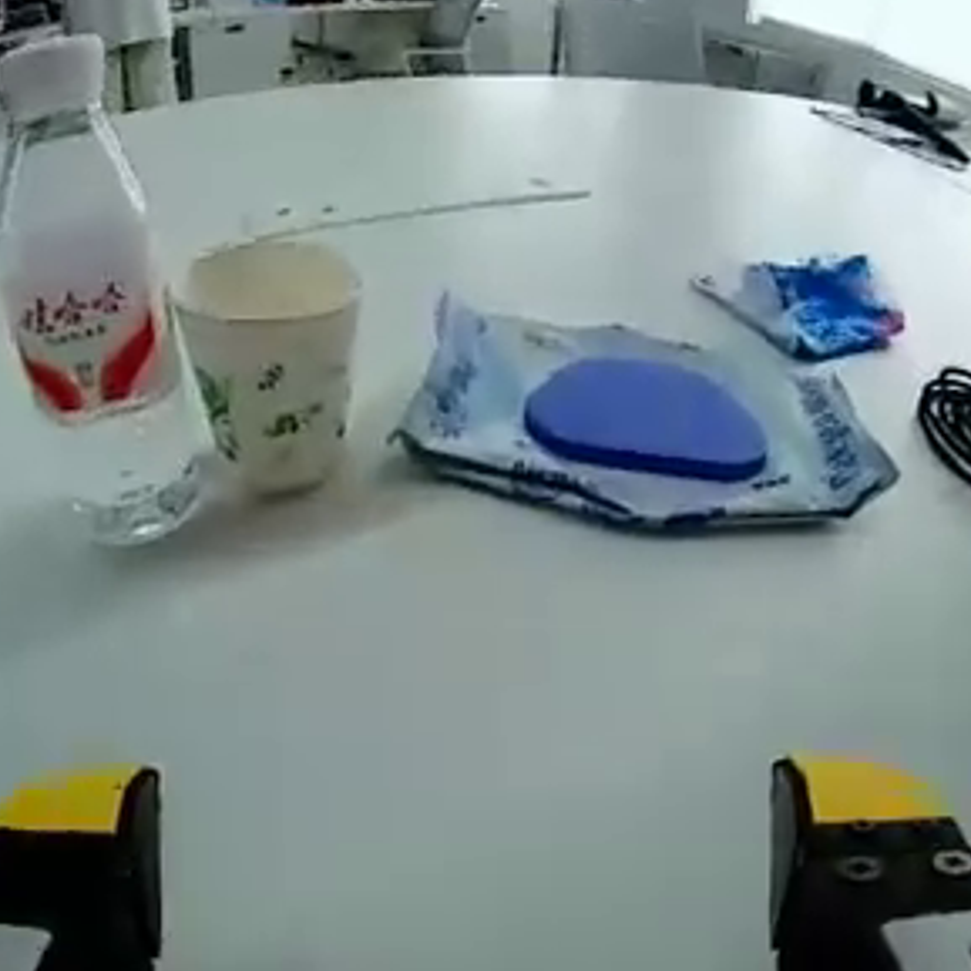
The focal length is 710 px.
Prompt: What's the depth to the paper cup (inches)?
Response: 9.0 in

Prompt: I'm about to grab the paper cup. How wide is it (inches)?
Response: 2.2 in

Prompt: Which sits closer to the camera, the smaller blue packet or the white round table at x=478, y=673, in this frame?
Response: the white round table

